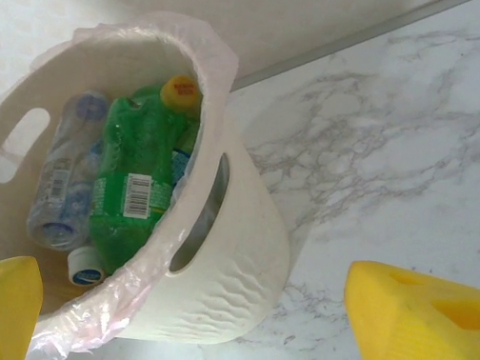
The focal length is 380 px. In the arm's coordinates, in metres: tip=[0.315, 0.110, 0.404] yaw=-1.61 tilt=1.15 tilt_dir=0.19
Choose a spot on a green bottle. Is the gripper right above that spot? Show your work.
Green bottle: pixel (146, 122)
Going straight down, the gripper lands: below the image
Error right in the image ≈ -0.093 m
Error up in the image ≈ 0.161 m
Image right, in the arm's axes = (cos(yaw), sin(yaw)) = (cos(-1.61), sin(-1.61)) = (-0.039, -0.999)
Image up, in the arm's axes = (-sin(yaw), cos(yaw)) = (0.999, -0.039)
Move = error right × image right + error up × image up = -0.093 × (-0.039, -0.999) + 0.161 × (0.999, -0.039) = (0.164, 0.087) m
Goal = tip + move = (0.315, 0.110) + (0.164, 0.087) = (0.479, 0.197) m
Length of the move = √(0.164² + 0.087²) = 0.186 m
Lined up (within 0.02 m)? 0.186 ≥ 0.02, so no
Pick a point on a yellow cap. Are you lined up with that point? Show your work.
Yellow cap: pixel (179, 93)
Going straight down, the gripper lands: below the image
Error right in the image ≈ -0.073 m
Error up in the image ≈ 0.196 m
Image right, in the arm's axes = (cos(yaw), sin(yaw)) = (cos(-1.61), sin(-1.61)) = (-0.039, -0.999)
Image up, in the arm's axes = (-sin(yaw), cos(yaw)) = (0.999, -0.039)
Move = error right × image right + error up × image up = -0.073 × (-0.039, -0.999) + 0.196 × (0.999, -0.039) = (0.199, 0.065) m
Goal = tip + move = (0.315, 0.110) + (0.199, 0.065) = (0.514, 0.175) m
Length of the move = √(0.199² + 0.065²) = 0.209 m
Lined up (within 0.02 m)? 0.209 ≥ 0.02, so no
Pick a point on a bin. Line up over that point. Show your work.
Bin: pixel (209, 302)
Going straight down, the gripper lands: below the image
Error right in the image ≈ -0.094 m
Error up in the image ≈ 0.052 m
Image right, in the arm's axes = (cos(yaw), sin(yaw)) = (cos(-1.61), sin(-1.61)) = (-0.039, -0.999)
Image up, in the arm's axes = (-sin(yaw), cos(yaw)) = (0.999, -0.039)
Move = error right × image right + error up × image up = -0.094 × (-0.039, -0.999) + 0.052 × (0.999, -0.039) = (0.056, 0.092) m
Goal = tip + move = (0.315, 0.110) + (0.056, 0.092) = (0.371, 0.202) m
Length of the move = √(0.056² + 0.092²) = 0.108 m
Lined up already (within 0.02 m)? 0.108 ≥ 0.02, so no
